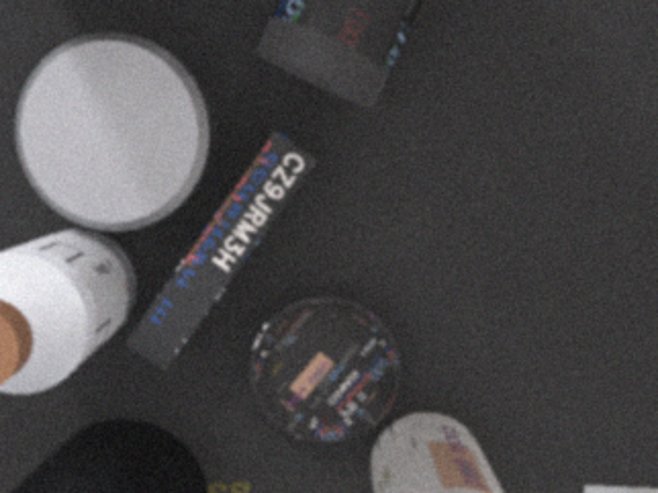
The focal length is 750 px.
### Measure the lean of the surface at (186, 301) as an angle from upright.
90 deg

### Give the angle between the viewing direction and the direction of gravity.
8 deg

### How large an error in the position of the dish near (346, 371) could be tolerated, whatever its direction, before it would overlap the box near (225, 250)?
0.025 metres

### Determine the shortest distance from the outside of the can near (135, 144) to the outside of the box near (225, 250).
0.014 metres

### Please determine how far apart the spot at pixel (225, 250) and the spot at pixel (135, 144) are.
0.060 metres

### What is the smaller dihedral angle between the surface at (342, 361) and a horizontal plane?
0 deg

